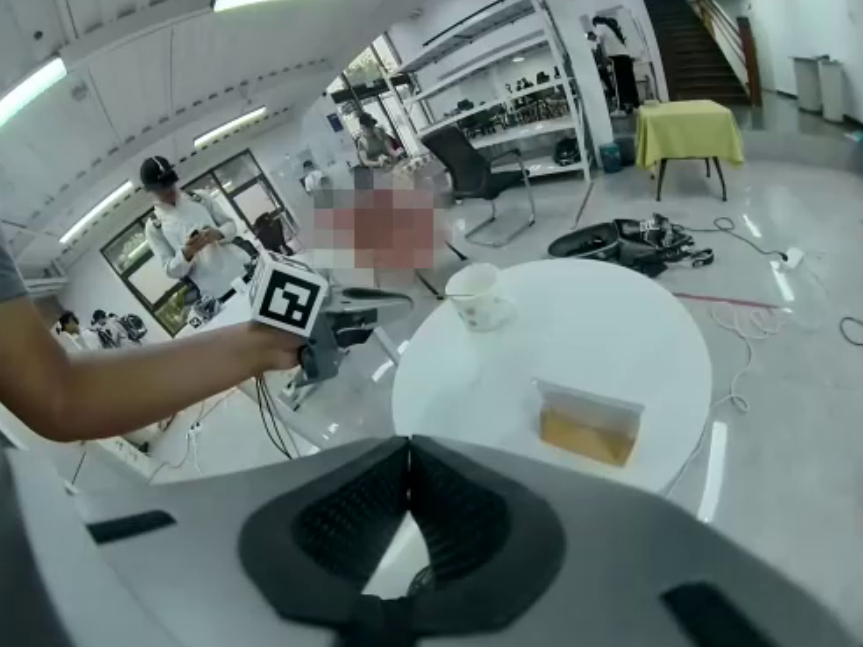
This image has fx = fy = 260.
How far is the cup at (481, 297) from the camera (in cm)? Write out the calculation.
Actual size ≈ 12.0 cm
Edges: (464, 268), (498, 325)
Size in the image = sqrt((498 - 464)^2 + (325 - 268)^2) = 66 px
Distance from the camera = focal length * actual size / size in the image = 260 * 12.0 / 66 = 47.3 cm
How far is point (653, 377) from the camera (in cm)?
26.2
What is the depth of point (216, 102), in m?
2.491
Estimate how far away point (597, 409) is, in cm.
17.6
